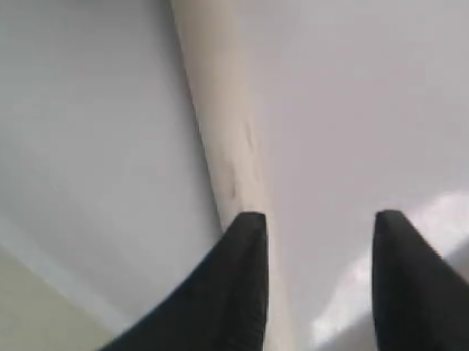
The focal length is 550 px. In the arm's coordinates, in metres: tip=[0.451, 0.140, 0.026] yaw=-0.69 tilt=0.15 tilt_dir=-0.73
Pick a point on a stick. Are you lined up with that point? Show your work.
Stick: at (207, 77)
Going straight down, the gripper lands at: (296, 164)
Offset right in the picture ≈ -0.024 m
Offset up in the picture ≈ 0.027 m
Picture right, in the arm's axes = (cos(yaw), sin(yaw)) = (cos(-0.69), sin(-0.69)) = (0.771, -0.637)
Picture up, in the arm's axes = (-sin(yaw), cos(yaw)) = (0.637, 0.771)
Move = offset right × picture right + offset up × picture up = -0.024 × (0.771, -0.637) + 0.027 × (0.637, 0.771) = (-0.001, 0.036) m
Target = tip + move = (0.451, 0.140) + (-0.001, 0.036) = (0.450, 0.176) m
Distance to move = √((-0.001)² + 0.036²) = 0.036 m
Lined up (within 0.02 m)? 0.036 ≥ 0.02, so no
